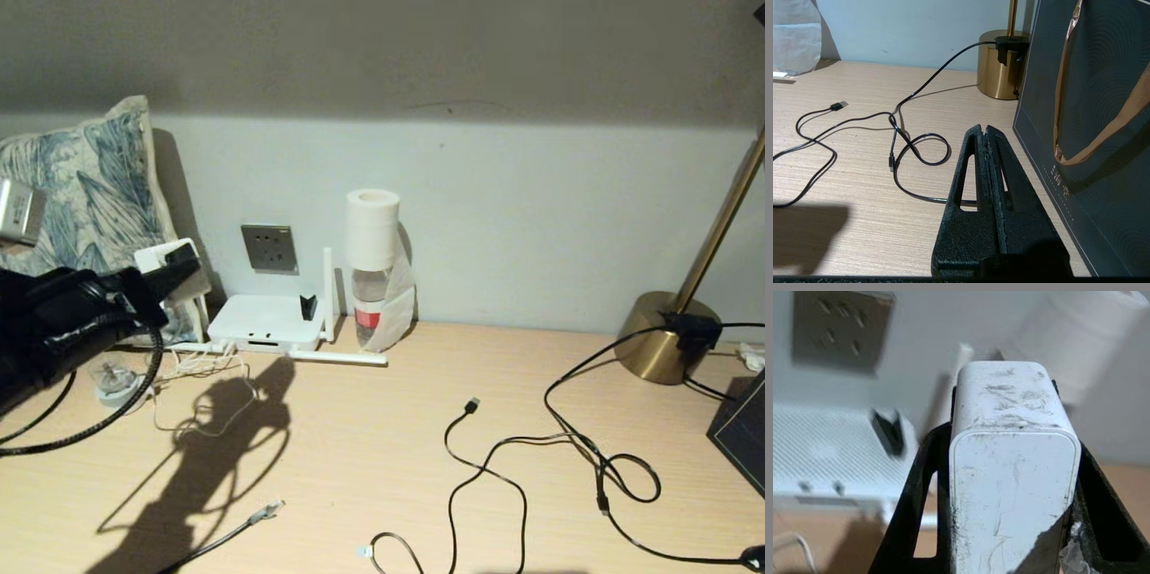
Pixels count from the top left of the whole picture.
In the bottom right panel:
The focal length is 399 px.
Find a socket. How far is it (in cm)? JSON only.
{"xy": [842, 323], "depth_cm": 36.8}
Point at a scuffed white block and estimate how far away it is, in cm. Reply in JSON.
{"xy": [1013, 475], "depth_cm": 9.4}
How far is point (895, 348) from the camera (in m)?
0.410
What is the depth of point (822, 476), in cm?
41.3
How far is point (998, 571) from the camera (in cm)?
10.9
